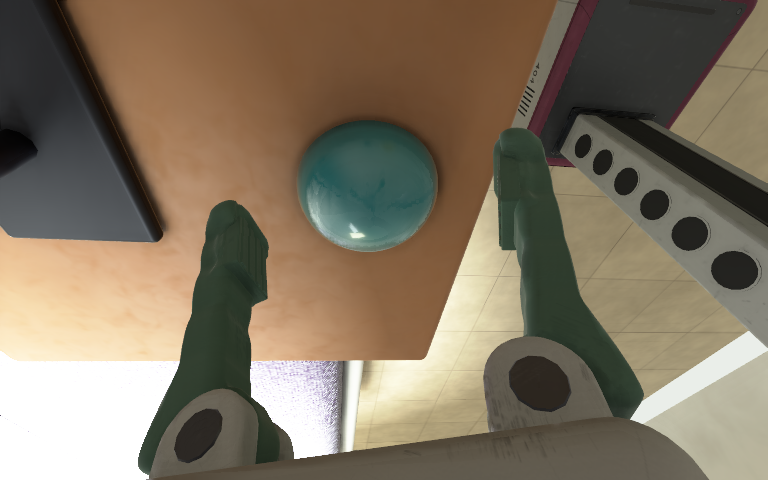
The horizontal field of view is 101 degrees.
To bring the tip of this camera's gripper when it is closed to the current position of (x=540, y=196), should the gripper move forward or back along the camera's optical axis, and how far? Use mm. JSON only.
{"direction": "back", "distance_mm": 42}

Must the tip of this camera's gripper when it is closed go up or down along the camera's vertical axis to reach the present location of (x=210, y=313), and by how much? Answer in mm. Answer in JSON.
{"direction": "down", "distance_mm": 40}

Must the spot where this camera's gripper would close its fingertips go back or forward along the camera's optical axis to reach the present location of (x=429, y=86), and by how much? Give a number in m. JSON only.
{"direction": "forward", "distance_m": 0.085}

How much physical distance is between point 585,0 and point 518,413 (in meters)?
0.873

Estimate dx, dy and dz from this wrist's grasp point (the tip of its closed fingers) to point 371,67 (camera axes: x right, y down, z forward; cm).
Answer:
(-0.2, -9.5, 7.5)

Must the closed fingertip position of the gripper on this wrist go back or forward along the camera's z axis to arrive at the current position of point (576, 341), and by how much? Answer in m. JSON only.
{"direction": "back", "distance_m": 0.075}

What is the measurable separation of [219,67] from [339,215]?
0.122 metres

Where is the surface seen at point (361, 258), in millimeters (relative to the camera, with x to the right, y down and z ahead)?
(-23, 19, 325)

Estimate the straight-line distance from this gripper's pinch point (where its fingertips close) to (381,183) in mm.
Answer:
91

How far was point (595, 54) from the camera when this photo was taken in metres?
0.702

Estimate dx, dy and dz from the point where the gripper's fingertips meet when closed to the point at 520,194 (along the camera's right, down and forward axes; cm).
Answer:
(4.6, 0.6, -4.1)

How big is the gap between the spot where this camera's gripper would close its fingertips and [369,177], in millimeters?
90

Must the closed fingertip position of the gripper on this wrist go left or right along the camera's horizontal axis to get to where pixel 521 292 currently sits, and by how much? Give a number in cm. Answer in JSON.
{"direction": "right", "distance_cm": 4.1}

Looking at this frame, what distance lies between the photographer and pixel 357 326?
1.327 ft

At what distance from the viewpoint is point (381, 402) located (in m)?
2.458

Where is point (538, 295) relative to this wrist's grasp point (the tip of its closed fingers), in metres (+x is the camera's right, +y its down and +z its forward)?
(0.039, 0.031, -0.066)

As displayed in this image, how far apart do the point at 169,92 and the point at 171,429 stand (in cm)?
22.6

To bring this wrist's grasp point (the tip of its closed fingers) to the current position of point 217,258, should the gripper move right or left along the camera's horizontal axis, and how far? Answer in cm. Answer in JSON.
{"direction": "left", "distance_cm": 5.1}

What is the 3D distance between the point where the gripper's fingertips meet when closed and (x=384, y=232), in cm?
10.7

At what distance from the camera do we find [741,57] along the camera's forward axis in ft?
3.118
